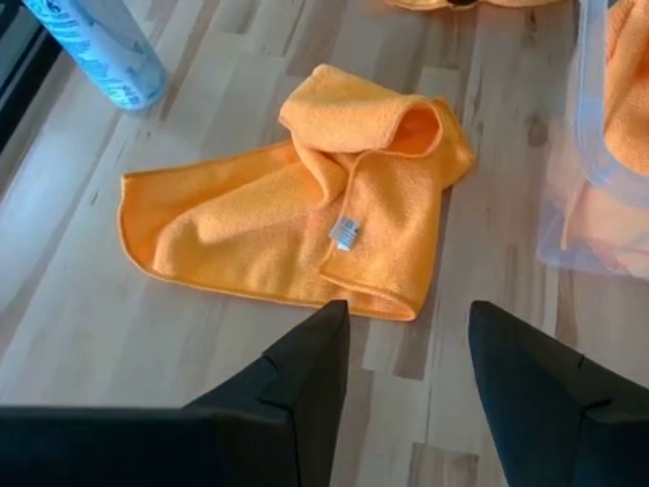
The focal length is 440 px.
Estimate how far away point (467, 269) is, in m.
0.34
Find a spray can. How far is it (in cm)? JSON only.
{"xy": [93, 27], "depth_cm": 32.4}
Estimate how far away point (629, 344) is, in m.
0.31
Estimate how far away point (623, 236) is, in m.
0.27
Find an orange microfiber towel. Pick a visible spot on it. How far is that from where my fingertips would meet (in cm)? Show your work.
Where the fingertips would meet: pixel (415, 324), depth ≈ 11.0 cm
Orange microfiber towel: pixel (229, 218), depth ≈ 33.5 cm
Forward = object depth − fingertip depth = 33.5 − 11.0 = 22.5 cm
Right of the fingertips ≈ -12.2 cm
Down from the fingertips ≈ -4.1 cm
Distance = √(forward² + right² + down²) = √(22.5² + (-12.2)² + (-4.1)²) = 25.9 cm
